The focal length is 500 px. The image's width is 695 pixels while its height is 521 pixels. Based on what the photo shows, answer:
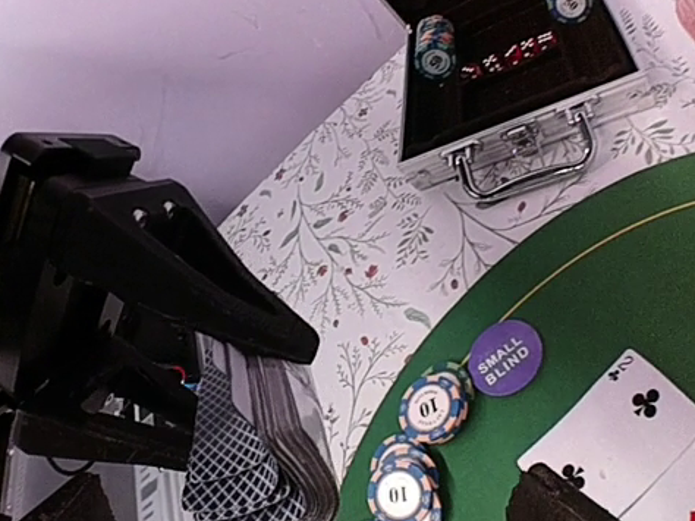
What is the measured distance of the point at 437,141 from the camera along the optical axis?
369mm

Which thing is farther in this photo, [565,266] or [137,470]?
[137,470]

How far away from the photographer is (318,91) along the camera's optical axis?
0.63 meters

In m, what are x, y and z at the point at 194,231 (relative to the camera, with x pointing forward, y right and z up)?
(0.160, -0.051, 0.010)

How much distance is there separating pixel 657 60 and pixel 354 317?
1.009 feet

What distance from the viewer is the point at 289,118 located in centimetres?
63.5

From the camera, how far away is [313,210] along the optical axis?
1.624 ft

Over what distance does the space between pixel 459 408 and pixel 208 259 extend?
0.17 m

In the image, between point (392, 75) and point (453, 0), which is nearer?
point (453, 0)

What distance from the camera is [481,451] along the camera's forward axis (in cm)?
25.9

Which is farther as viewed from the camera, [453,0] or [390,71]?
[390,71]

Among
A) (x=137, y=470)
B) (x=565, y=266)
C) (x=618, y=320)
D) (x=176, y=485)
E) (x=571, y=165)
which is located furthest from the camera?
(x=137, y=470)

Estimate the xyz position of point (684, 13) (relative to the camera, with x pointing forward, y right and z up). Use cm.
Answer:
(24.6, 22.1, 15.5)

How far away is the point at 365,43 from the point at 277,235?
0.29 metres

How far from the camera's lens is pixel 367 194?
450 millimetres

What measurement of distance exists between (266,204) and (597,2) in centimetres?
40.2

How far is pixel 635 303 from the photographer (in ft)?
0.80

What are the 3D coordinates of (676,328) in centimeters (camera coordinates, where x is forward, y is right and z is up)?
(22.2, 17.2, -3.6)

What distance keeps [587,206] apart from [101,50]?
53.1 centimetres

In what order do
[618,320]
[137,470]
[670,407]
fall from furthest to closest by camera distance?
[137,470]
[618,320]
[670,407]

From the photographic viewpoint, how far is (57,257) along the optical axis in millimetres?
113

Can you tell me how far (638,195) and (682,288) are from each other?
0.230 ft

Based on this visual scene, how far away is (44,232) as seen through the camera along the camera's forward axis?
4.37 inches
